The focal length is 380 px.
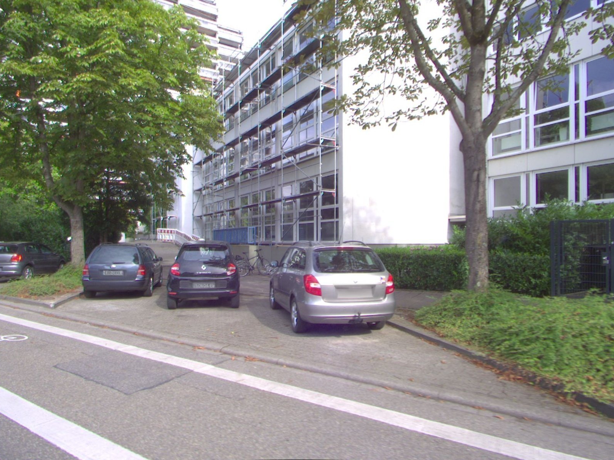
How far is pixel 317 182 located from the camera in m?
16.9

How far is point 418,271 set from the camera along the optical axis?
11.2 m

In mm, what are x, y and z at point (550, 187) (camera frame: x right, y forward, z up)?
(12754, 20171, 2146)

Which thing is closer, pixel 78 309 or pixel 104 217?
pixel 78 309

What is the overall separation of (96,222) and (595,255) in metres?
21.9

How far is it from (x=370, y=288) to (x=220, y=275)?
12.8 feet

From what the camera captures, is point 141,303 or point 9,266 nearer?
point 141,303

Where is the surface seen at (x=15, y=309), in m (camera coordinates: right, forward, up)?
(-6.71, 8.43, -1.75)

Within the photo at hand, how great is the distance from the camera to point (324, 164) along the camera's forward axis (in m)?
16.2

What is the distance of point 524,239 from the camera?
417 inches

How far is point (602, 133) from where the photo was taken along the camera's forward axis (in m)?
14.1

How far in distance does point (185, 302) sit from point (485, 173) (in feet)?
24.0

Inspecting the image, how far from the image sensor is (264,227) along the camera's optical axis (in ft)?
69.6

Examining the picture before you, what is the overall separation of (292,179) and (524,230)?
35.0ft

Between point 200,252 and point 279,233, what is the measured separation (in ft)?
37.2

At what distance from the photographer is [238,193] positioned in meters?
24.3

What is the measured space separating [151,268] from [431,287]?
802 centimetres

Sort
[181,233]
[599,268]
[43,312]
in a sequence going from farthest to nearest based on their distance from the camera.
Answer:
1. [181,233]
2. [599,268]
3. [43,312]

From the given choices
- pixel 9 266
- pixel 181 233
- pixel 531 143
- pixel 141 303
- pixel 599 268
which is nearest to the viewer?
pixel 141 303

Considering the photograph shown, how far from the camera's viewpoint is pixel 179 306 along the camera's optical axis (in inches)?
348

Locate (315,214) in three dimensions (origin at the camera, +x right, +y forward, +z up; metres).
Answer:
(0.36, 16.89, 0.66)

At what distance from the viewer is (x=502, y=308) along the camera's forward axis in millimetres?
5926
